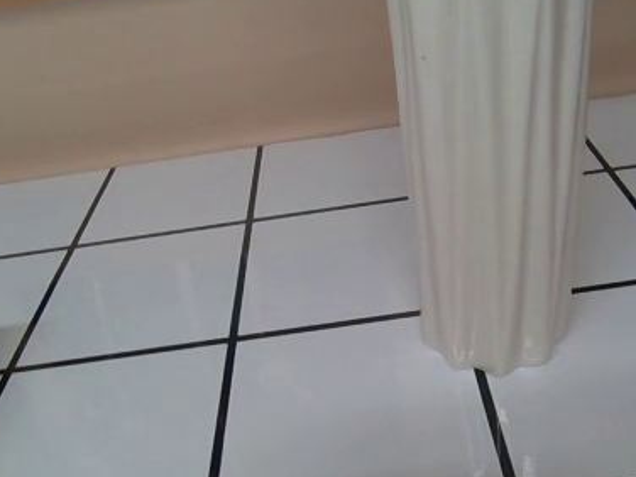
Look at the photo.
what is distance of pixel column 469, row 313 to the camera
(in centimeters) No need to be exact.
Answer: 23 cm
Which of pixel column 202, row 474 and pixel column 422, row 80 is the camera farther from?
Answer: Pixel column 202, row 474
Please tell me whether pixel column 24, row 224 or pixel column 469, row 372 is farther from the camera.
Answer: Pixel column 24, row 224
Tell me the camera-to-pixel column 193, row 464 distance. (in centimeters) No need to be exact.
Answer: 24 cm
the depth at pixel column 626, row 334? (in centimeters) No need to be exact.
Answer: 25 cm
